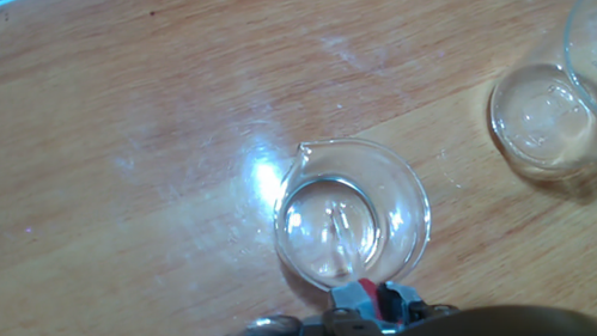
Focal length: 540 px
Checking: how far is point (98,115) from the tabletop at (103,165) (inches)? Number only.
1.3
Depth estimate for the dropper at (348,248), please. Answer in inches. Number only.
12.8
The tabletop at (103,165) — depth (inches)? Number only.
13.1
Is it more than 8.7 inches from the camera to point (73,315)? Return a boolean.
True
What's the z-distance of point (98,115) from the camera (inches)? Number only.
13.3
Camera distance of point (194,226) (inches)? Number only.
12.9
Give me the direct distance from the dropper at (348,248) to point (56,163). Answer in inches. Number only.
7.3
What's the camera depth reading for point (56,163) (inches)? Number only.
13.0
